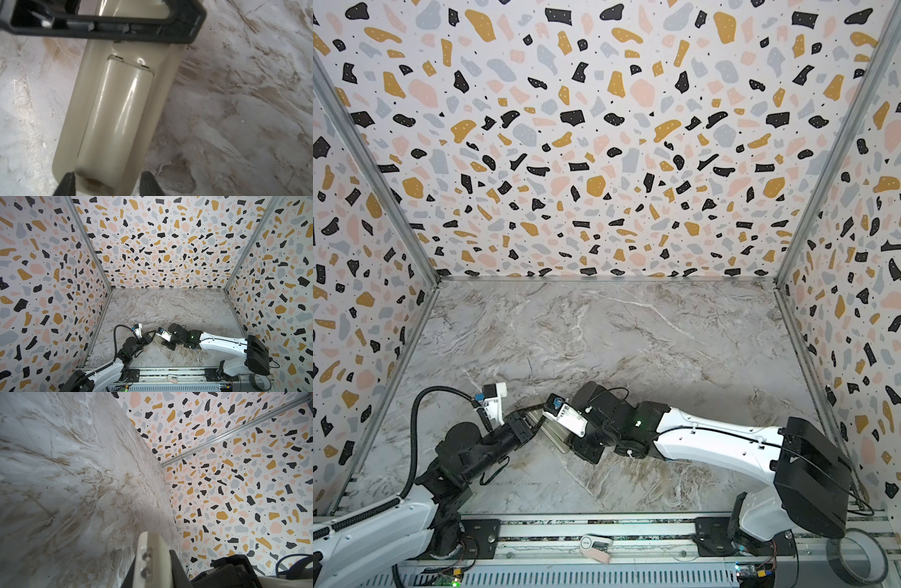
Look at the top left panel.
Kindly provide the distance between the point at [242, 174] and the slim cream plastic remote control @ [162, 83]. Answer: The distance is about 17.2 cm.
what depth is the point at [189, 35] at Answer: Roughly 9.1 cm.
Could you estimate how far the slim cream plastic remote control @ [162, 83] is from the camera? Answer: It's roughly 10.4 cm from the lens.
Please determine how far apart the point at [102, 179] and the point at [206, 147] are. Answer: Roughly 15.1 cm in a straight line.
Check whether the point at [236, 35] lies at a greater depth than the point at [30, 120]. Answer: yep
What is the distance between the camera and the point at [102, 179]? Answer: I'd say 10.3 cm.
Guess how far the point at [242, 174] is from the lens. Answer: About 23.7 cm.
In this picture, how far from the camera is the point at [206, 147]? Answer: 23.3 cm from the camera.
